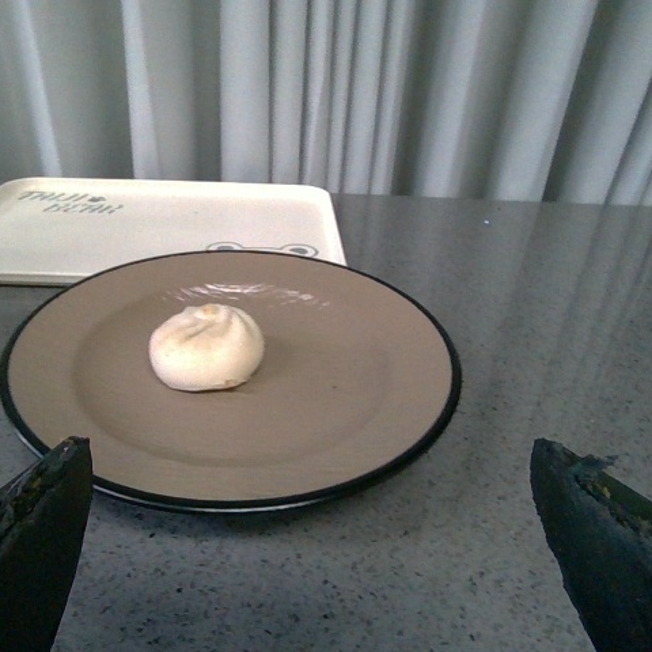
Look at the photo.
Q: Tell me the sideways offset of the bun at [208, 347] relative to the end effector. Tell me briefly.
A: Around 3.1cm to the left.
Q: Along the approach direction, how far must the gripper still advance to reach the bun at [208, 347]? Tell me briefly.
A: About 14.7cm along the axis.
